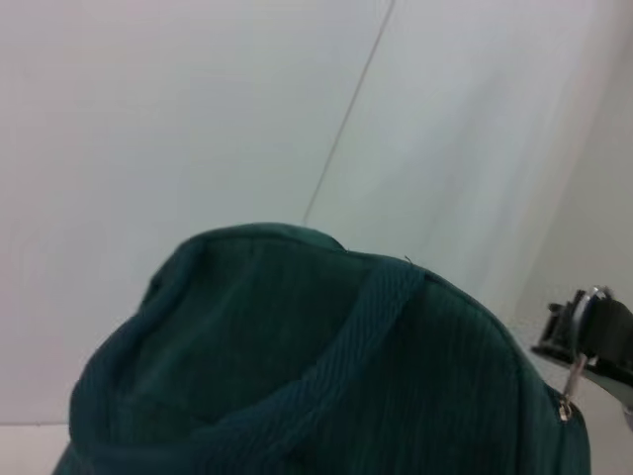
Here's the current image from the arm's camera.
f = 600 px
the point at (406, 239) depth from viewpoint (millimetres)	898
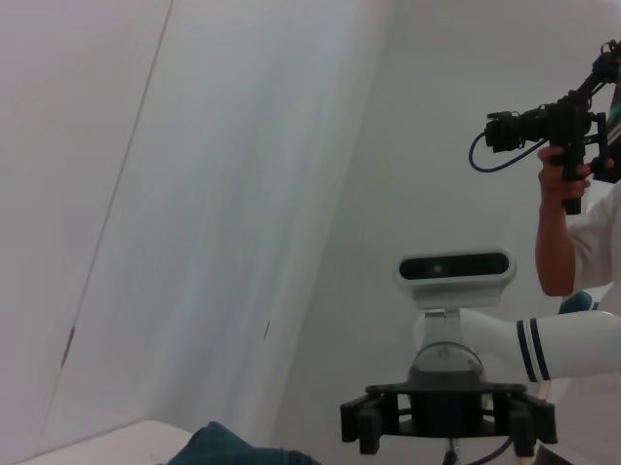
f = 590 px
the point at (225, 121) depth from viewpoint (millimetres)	888
